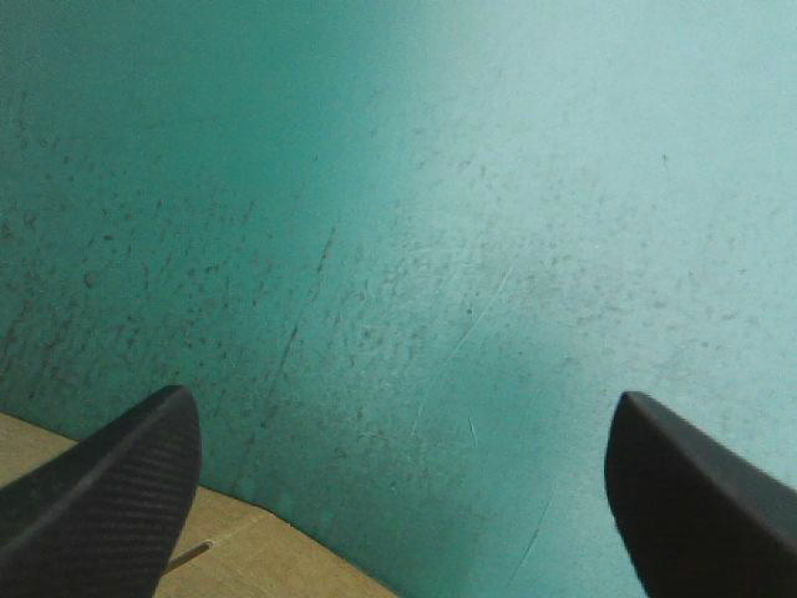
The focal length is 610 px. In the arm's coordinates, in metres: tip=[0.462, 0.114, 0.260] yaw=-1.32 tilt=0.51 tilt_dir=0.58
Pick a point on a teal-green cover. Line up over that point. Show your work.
Teal-green cover: pixel (407, 229)
Going straight down, the gripper lands at: (462, 380)
Offset right in the image ≈ -0.028 m
Offset up in the image ≈ 0.074 m
Image right, in the arm's axes = (cos(yaw), sin(yaw)) = (cos(-1.32), sin(-1.32)) = (0.248, -0.969)
Image up, in the arm's axes = (-sin(yaw), cos(yaw)) = (0.969, 0.248)
Move = offset right · image right + offset up · image up = -0.028 · (0.248, -0.969) + 0.074 · (0.969, 0.248) = (0.065, 0.045) m
New position = tip + move = (0.462, 0.114) + (0.065, 0.045) = (0.527, 0.159) m
Distance to move = √(0.065² + 0.045²) = 0.079 m
Lined up before the move (within 0.02 m)? 0.079 ≥ 0.02, so no
